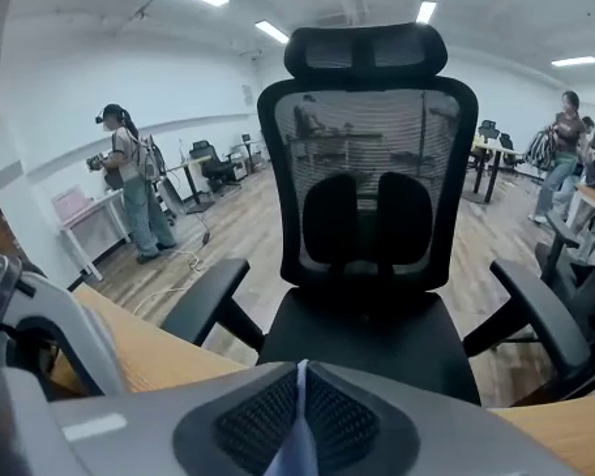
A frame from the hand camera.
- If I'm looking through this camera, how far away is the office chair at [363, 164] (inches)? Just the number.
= 17.7
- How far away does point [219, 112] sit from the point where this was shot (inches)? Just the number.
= 167.5
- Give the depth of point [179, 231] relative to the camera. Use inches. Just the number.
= 102.5
